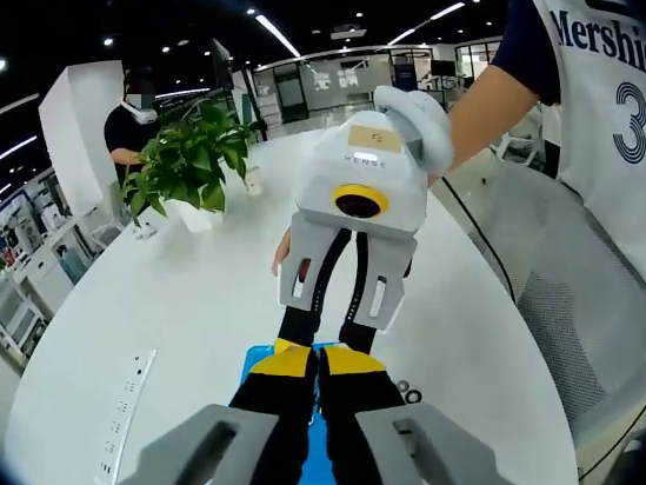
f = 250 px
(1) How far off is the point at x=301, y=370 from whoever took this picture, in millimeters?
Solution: about 90 mm
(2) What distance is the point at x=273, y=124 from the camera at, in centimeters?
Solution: about 577.5 cm
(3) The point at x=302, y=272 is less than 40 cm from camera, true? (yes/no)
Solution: yes
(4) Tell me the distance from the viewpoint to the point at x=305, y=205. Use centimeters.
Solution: about 14.1 cm
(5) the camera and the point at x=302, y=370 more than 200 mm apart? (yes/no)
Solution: no
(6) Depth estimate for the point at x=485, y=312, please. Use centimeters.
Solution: about 28.2 cm
